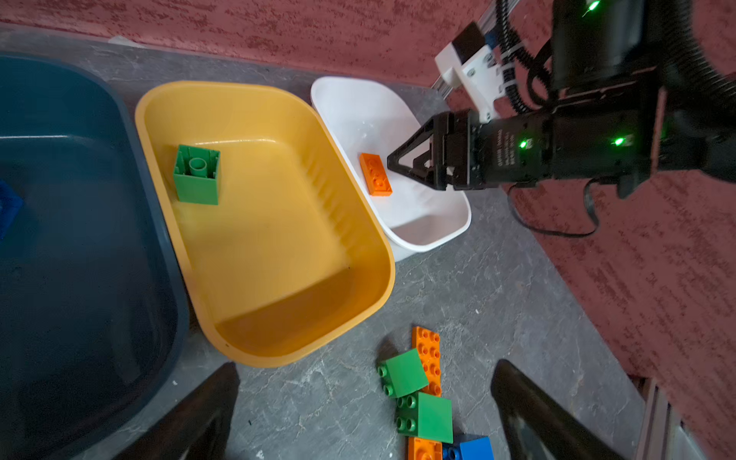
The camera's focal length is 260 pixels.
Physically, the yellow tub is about 24cm in length.
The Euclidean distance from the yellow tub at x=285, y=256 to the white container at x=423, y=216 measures 22cm.
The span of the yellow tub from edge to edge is 16cm.
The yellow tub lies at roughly 27cm from the camera.
